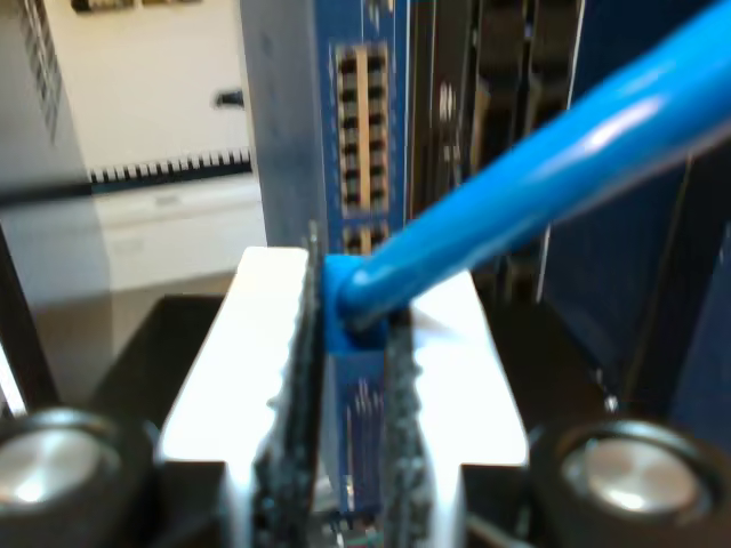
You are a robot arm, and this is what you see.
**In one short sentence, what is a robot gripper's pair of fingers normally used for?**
They are used to grasp and hold objects.

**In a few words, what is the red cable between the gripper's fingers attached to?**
The cable is blue, not red; it's attached to a blue connector.

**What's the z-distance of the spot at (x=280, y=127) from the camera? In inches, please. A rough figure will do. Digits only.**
17

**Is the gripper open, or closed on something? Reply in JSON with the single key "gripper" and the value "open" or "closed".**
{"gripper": "closed"}

